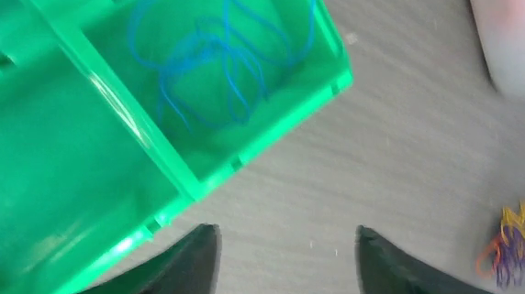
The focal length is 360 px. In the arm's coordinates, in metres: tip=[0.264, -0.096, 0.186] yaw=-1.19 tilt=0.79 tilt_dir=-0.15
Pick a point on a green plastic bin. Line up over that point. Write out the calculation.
Green plastic bin: at (101, 172)
Spot straight below the gripper: (222, 190)
Gap right in the picture: about -0.067 m
Gap up in the picture: about 0.003 m
Picture right, in the arm's axes = (cos(yaw), sin(yaw)) = (cos(-1.19), sin(-1.19)) = (0.372, -0.928)
Picture up, in the arm's axes = (-sin(yaw), cos(yaw)) = (0.928, 0.372)
Move = gap right * picture right + gap up * picture up = -0.067 * (0.372, -0.928) + 0.003 * (0.928, 0.372) = (-0.022, 0.063) m
Goal = tip + move = (0.264, -0.096) + (-0.022, 0.063) = (0.242, -0.033) m
Length of the move = sqrt((-0.022)^2 + 0.063^2) = 0.067 m
Lined up to begin with (within 0.02 m)? 0.067 >= 0.02, so no
